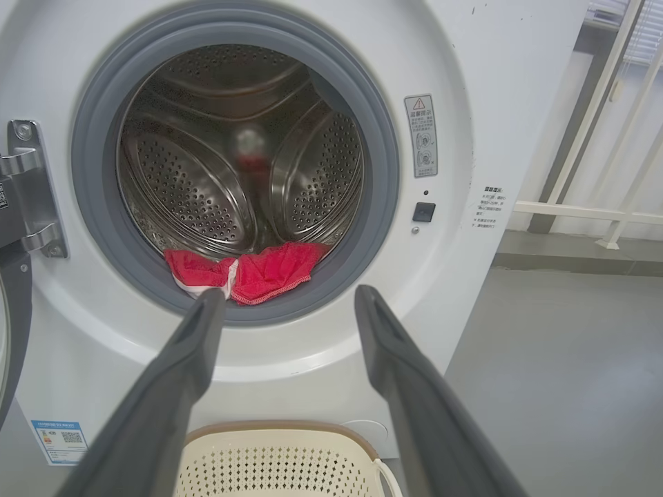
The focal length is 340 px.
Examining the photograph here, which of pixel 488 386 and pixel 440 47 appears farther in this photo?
pixel 488 386

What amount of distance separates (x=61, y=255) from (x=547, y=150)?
1541 millimetres

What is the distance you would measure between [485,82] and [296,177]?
42.1 centimetres

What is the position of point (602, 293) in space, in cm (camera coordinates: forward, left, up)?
(126.1, -94.5, -15.5)

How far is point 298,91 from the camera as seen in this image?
0.577 m

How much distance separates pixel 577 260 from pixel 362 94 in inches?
56.77

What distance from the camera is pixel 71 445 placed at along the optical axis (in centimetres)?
42.9

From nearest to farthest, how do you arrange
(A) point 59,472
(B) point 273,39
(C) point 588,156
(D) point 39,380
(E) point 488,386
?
1. (B) point 273,39
2. (D) point 39,380
3. (A) point 59,472
4. (E) point 488,386
5. (C) point 588,156

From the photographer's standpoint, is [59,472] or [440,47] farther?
[59,472]

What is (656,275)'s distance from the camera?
1.446m

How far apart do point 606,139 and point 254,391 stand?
162.2 cm

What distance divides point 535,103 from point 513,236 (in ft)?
4.288

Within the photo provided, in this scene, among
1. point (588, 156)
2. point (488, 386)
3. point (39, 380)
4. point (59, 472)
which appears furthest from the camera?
point (588, 156)

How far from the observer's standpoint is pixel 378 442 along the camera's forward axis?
0.540 metres

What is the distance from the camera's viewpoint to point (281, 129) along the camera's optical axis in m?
0.621

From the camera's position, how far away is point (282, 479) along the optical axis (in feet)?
1.637

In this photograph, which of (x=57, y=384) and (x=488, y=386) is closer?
(x=57, y=384)

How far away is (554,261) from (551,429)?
2.816 ft

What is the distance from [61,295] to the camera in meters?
0.331

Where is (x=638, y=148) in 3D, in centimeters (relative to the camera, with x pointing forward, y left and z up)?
(140.5, -121.3, 39.8)

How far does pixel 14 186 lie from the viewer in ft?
0.807

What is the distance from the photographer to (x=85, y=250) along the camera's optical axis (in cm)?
32.0

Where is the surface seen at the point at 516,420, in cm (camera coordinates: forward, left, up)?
(72.2, -37.3, -34.9)
